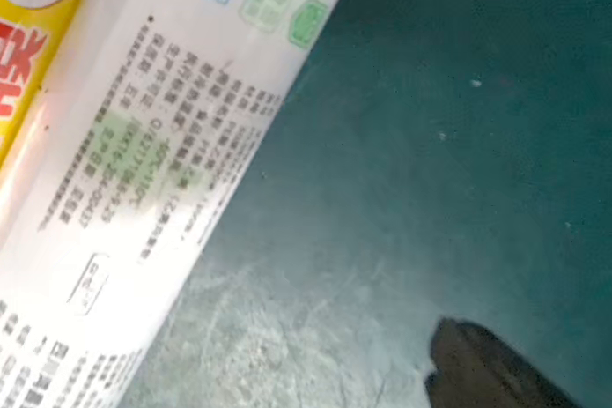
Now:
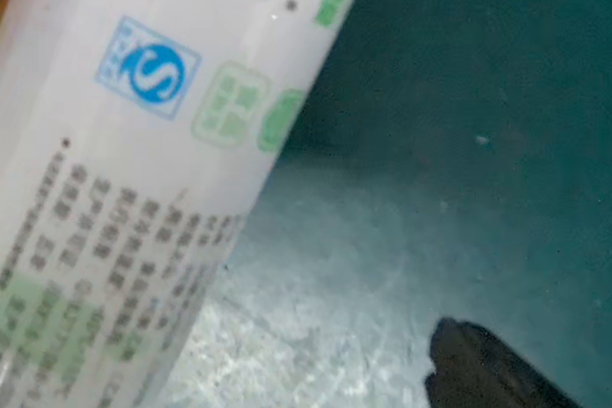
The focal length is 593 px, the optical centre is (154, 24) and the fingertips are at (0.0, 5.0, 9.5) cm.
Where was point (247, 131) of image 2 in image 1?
[279, 22]
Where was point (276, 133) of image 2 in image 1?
[303, 34]
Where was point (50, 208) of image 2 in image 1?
[136, 64]
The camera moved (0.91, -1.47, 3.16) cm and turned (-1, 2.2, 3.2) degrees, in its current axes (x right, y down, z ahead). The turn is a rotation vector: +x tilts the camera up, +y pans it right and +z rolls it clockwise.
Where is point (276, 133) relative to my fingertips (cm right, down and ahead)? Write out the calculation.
Same point in image 1: (303, 34)
Lens distortion: small
Without the rotation = (303, 34) rotated by (1, -2.2, -3.2) degrees = (279, 16)
Shift in y = 16 - 133 = -117 px
Pixels from centre = 16 - 24 = -8 px
Depth = (focal length * move down - pixels from centre * move ahead) / shift = (593 * (-1.47) - (-8) * 3.16) / (-117) = (-871.71 - (-25.28)) / (-117) = -846.43 / (-117) = 7.2 cm
Right of the camera = (x - centre x) * depth / focal length = (276 - 154) * 7.2 / 593 = 1.5 cm
Down from the camera = (y - centre y) * depth / focal length = (133 - 24) * 7.2 / 593 = 1.3 cm
Offset = (right, down, depth) - fingertips = (1.5, 1.3, 7.2) - (0.0, 5.0, 9.5) = (1.5, -3.7, -2.3) cm
Would closing now pinch that exact spot? no
